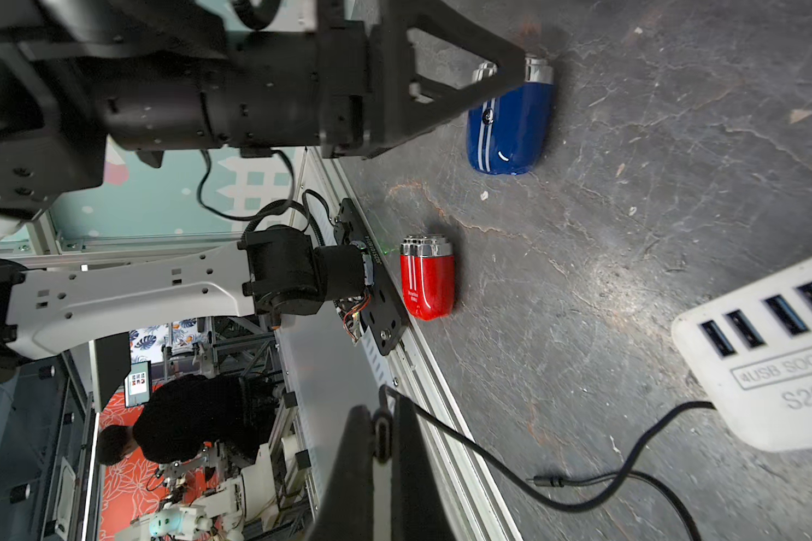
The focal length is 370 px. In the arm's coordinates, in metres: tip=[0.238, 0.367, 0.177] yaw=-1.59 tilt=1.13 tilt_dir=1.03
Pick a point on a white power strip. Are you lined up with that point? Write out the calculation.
White power strip: at (793, 350)
Spot straight below the gripper: (687, 343)
Error right in the picture ≈ 0.042 m
Error up in the picture ≈ 0.013 m
Picture right, in the arm's axes = (cos(yaw), sin(yaw)) = (cos(-1.59), sin(-1.59)) = (-0.019, -1.000)
Picture up, in the arm's axes = (-sin(yaw), cos(yaw)) = (1.000, -0.019)
Move = error right × picture right + error up × picture up = 0.042 × (-0.019, -1.000) + 0.013 × (1.000, -0.019) = (0.012, -0.042) m
New position = tip + move = (0.238, 0.367) + (0.012, -0.042) = (0.250, 0.325) m
Length of the move = √(0.012² + (-0.042)²) = 0.044 m
Lined up (within 0.02 m)? 0.044 ≥ 0.02, so no
